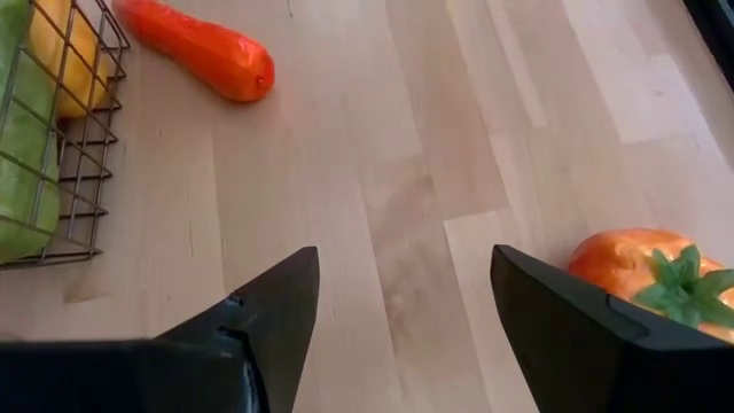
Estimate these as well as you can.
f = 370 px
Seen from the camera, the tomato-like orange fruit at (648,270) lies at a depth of 17.8 centimetres.
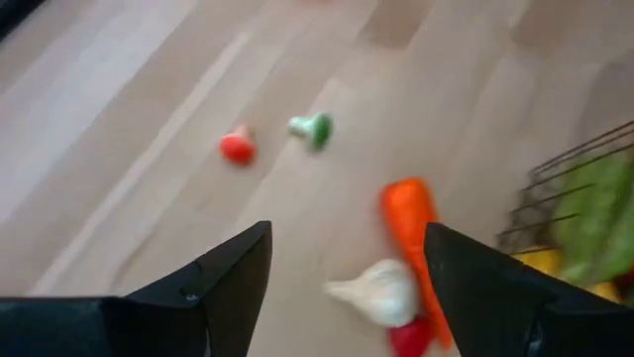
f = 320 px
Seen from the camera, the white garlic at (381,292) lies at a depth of 22.3 centimetres.
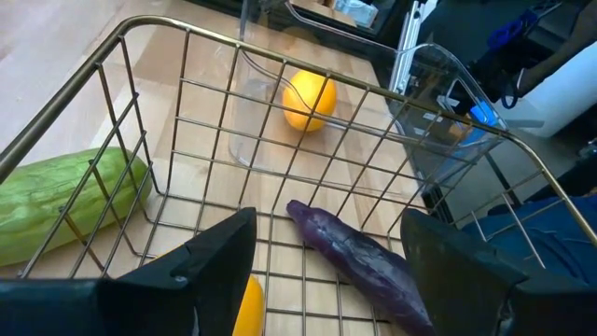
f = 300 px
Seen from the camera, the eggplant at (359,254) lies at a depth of 23.1 centimetres.
